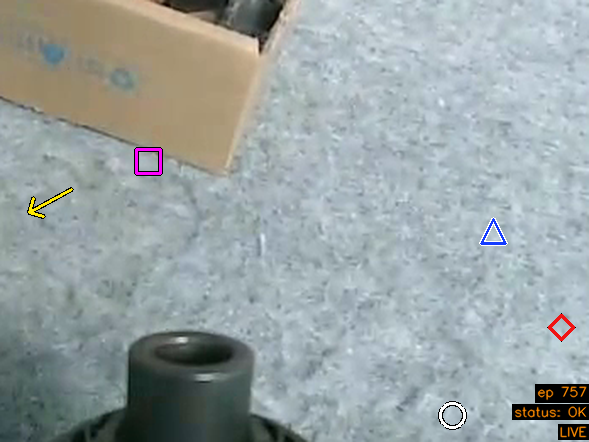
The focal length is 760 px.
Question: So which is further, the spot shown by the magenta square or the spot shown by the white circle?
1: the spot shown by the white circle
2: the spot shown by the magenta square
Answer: 2: the spot shown by the magenta square

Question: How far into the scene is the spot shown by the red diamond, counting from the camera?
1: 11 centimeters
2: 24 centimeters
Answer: 2: 24 centimeters

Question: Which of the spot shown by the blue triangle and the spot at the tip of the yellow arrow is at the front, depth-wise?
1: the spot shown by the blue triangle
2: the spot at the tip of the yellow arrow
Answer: 2: the spot at the tip of the yellow arrow

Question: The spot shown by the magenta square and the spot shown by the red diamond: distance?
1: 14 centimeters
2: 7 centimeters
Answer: 1: 14 centimeters

